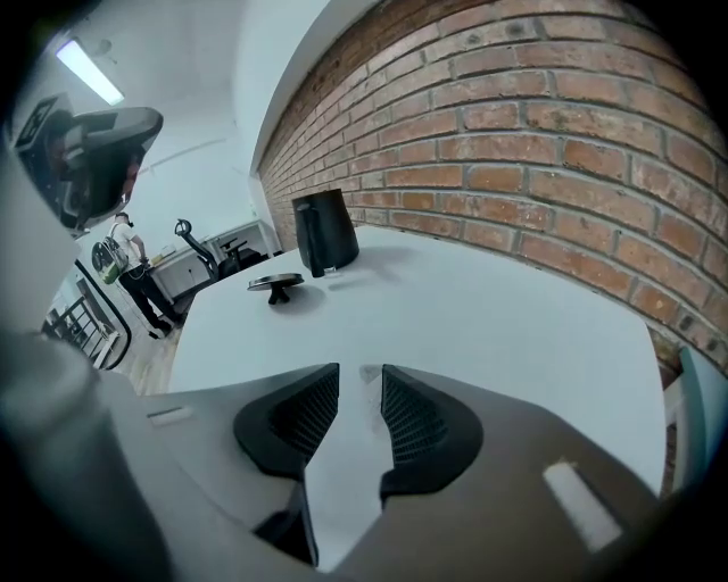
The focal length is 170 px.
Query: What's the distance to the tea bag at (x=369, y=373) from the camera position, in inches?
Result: Around 6.1 in
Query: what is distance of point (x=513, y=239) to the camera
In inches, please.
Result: Around 10.3 in
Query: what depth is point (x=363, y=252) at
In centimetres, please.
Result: Around 39.7 cm
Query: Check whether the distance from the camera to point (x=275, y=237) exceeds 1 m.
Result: Yep
